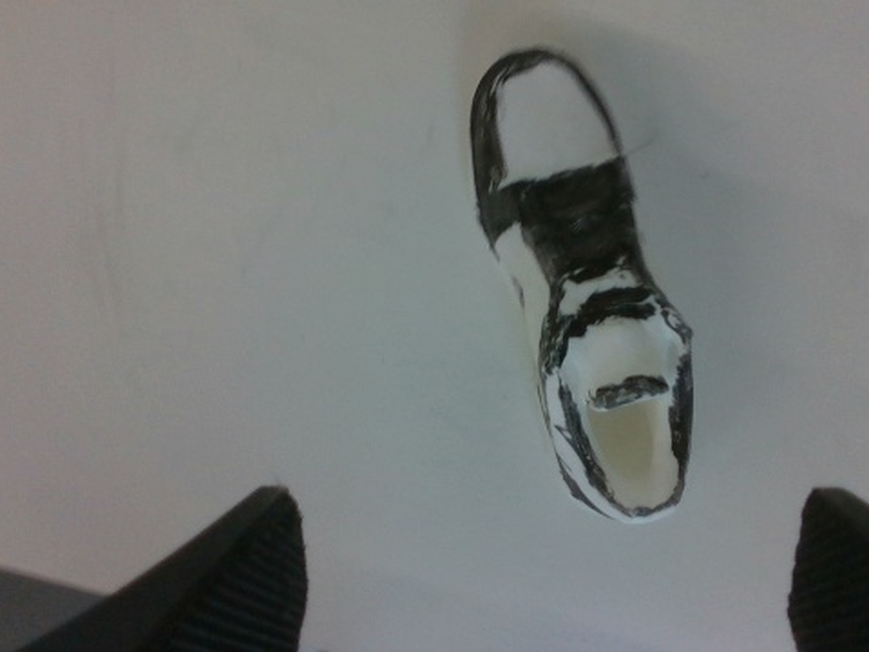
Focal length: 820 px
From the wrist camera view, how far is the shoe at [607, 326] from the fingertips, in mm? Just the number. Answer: 133
